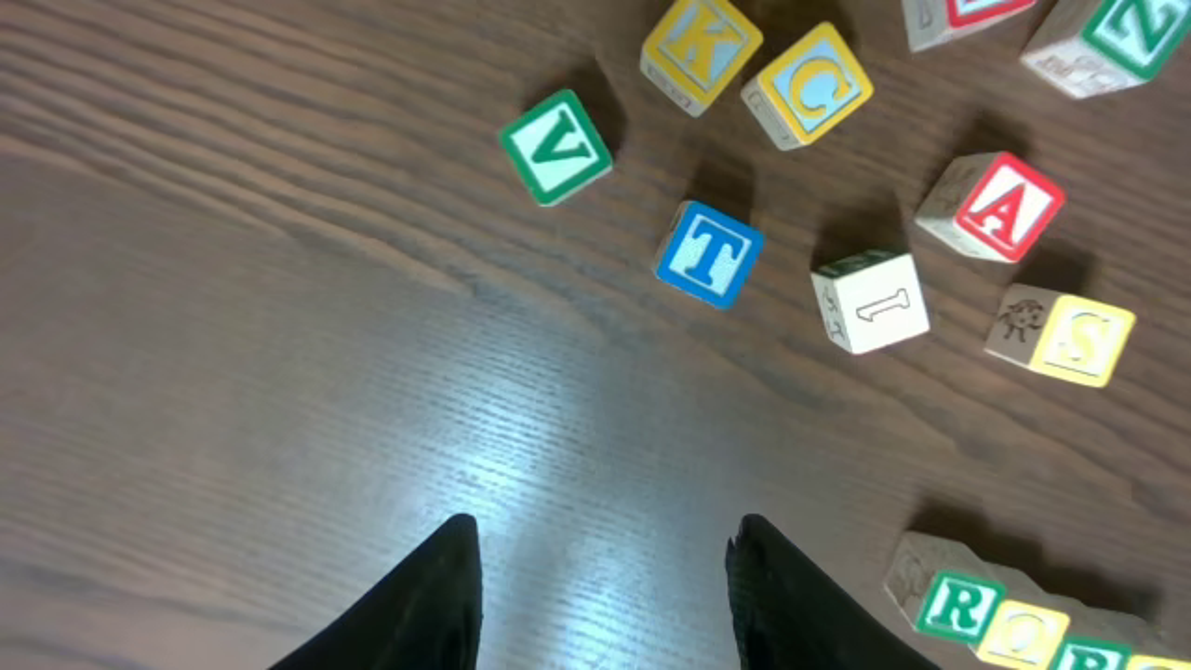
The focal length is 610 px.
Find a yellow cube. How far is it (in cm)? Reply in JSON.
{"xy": [812, 86], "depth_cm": 20.2}
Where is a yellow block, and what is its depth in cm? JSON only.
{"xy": [1085, 334], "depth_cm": 21.9}
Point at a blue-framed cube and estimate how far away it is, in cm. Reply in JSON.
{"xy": [713, 244], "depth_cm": 21.5}
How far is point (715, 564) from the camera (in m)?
0.276
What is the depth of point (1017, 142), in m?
0.233
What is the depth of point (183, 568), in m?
0.283
